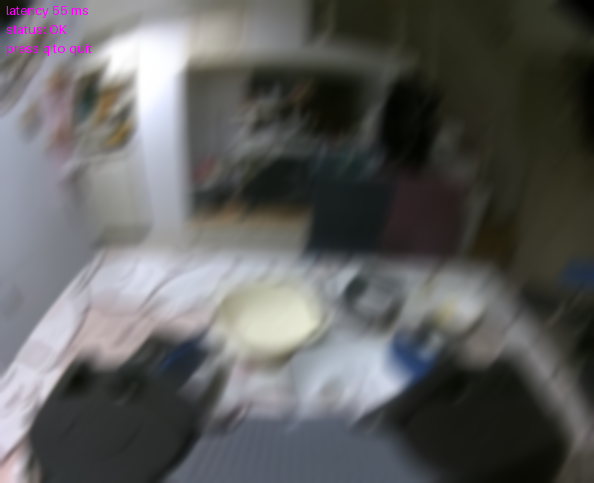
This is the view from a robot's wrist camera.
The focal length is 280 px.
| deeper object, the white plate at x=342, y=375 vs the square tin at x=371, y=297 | square tin |
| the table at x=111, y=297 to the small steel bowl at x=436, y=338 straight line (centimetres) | 70.0 |
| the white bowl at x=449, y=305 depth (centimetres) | 58.2 |
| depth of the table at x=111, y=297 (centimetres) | 54.0 |
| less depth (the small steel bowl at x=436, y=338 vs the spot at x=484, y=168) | small steel bowl at x=436, y=338 |
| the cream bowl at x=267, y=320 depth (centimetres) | 52.9 |
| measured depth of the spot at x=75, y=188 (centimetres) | 84.8 |
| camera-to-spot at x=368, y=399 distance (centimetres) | 38.9 |
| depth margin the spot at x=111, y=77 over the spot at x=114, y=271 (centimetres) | 81.6 |
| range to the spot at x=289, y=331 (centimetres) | 50.6 |
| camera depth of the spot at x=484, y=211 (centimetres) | 255.8 |
